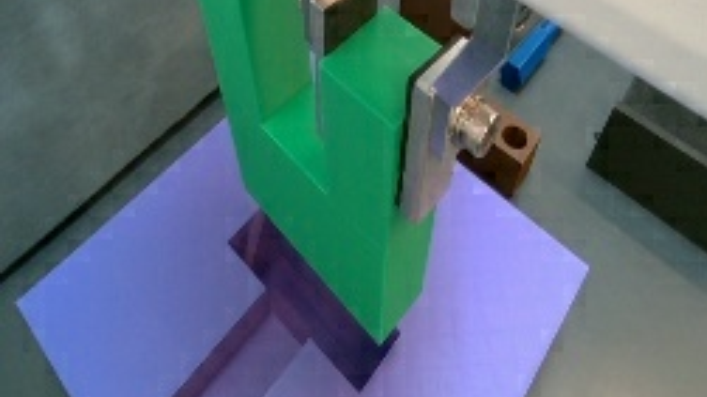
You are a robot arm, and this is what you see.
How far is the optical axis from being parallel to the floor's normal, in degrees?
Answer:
41 degrees
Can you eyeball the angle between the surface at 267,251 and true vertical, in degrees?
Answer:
77 degrees
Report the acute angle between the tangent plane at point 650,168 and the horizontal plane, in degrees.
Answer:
89 degrees
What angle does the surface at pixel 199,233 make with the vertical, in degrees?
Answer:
90 degrees
